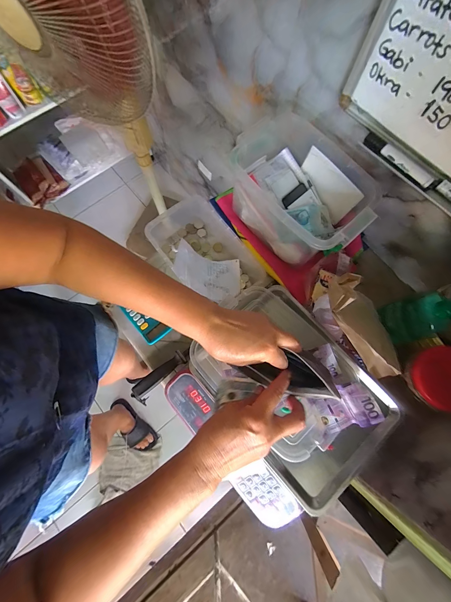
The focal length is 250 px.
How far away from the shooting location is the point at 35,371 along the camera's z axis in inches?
10.07

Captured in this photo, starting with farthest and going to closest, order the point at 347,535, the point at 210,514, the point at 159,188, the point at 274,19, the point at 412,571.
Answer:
the point at 159,188, the point at 210,514, the point at 347,535, the point at 274,19, the point at 412,571

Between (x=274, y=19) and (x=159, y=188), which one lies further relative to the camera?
(x=159, y=188)

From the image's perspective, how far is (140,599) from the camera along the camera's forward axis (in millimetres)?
1028

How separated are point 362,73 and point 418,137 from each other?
0.136 m

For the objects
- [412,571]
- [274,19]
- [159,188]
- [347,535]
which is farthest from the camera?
[159,188]

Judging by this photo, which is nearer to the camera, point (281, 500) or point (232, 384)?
point (232, 384)

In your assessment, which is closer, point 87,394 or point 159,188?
point 87,394

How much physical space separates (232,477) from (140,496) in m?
0.244

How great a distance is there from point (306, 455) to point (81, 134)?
1.530 metres

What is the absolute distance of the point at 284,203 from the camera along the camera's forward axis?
562mm

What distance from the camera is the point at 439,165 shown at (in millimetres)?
417

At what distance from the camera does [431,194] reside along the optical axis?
1.404 feet

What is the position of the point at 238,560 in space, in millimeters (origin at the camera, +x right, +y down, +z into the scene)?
(59, 1157, 1135)

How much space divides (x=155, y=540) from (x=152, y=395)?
0.968 m

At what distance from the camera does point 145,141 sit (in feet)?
2.622

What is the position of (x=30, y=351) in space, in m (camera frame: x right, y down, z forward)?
(-0.191, 0.049, 0.249)

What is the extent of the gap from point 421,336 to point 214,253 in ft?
1.515

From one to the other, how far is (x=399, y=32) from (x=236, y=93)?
1.449 ft

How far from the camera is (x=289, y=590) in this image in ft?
3.591

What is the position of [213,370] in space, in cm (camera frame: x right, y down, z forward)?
(-2.2, 12.7, 46.3)

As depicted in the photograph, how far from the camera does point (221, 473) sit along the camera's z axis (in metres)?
0.294

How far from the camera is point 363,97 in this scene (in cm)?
43.3
